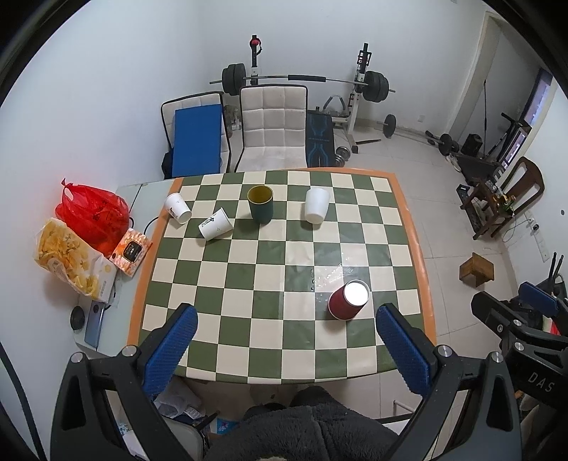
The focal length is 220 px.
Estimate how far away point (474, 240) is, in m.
1.562
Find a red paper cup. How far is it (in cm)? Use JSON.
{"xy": [348, 300], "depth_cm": 45.4}
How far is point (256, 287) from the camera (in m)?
0.579
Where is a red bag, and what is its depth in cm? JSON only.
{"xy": [105, 221], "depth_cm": 55.4}
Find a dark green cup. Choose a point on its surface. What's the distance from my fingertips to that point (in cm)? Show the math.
Where the fingertips would meet: pixel (285, 298), depth ≈ 13.1 cm
Dark green cup: pixel (261, 195), depth ≈ 63.4 cm
Ahead = object depth − fingertip depth = 63.4 − 13.1 = 50.3 cm
Right of the fingertips ≈ -7.2 cm
Down from the fingertips ≈ -17.0 cm
Straight-line distance = √(ahead² + right² + down²) = √(50.3² + (-7.2)² + (-17.0)²) = 53.6 cm
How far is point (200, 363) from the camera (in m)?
0.468
